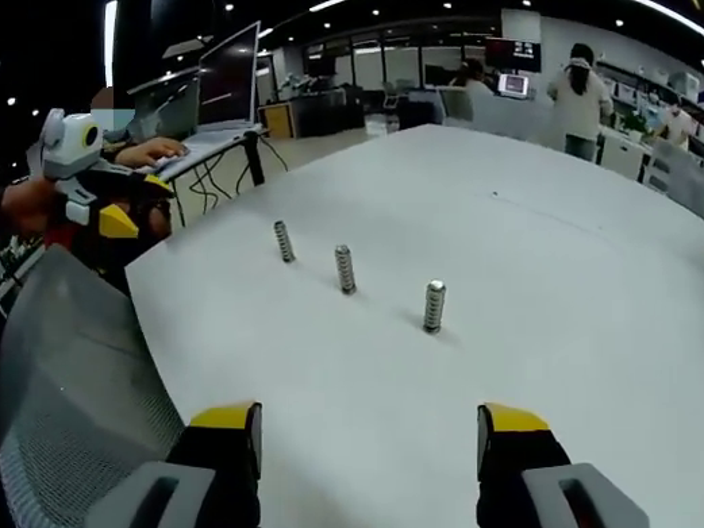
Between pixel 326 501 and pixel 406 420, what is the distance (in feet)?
0.288

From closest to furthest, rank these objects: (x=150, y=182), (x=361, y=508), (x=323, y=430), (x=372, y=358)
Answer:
1. (x=361, y=508)
2. (x=323, y=430)
3. (x=372, y=358)
4. (x=150, y=182)

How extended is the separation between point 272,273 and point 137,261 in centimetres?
35.2

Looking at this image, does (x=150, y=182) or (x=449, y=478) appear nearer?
(x=449, y=478)

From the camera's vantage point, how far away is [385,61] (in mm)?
4695

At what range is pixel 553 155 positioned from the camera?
0.725m

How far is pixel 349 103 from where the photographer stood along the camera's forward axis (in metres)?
4.707

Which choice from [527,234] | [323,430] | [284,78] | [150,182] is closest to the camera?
[323,430]

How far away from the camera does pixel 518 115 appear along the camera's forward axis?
101.1 centimetres

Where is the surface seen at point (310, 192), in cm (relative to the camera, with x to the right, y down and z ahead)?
(-8.7, -14.9, 57.6)

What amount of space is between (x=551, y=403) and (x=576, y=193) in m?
0.539

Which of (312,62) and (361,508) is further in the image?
(312,62)

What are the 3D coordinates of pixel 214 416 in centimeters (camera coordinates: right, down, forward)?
(-5.0, 5.3, 8.3)

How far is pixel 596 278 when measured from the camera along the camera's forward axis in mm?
278

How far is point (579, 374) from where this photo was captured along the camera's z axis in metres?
0.188

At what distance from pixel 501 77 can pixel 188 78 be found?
557.4 cm

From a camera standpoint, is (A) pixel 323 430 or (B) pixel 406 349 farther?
(B) pixel 406 349

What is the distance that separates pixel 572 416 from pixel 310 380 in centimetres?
23.4

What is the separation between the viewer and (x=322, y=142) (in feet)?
13.869

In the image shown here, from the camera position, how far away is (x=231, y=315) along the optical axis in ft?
1.021

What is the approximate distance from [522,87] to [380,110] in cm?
309.5

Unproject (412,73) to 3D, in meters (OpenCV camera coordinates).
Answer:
(1.168, -3.864, 4.752)

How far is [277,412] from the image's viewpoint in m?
0.210
